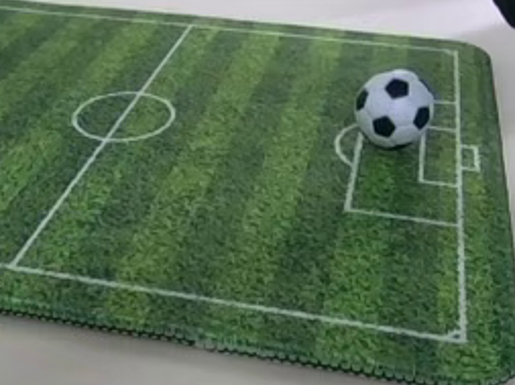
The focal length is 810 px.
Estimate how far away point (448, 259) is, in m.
0.202
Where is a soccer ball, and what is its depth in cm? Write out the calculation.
Position in the image: (395, 106)
Edges: (355, 108), (434, 108)
Apparent size = 434 - 355 = 79 px
Real size ≈ 2.4 cm
Depth = focal length * real size / apparent size = 810 * 2.4 / 79 = 24.6 cm
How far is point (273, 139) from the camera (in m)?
0.252
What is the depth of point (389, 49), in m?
0.313
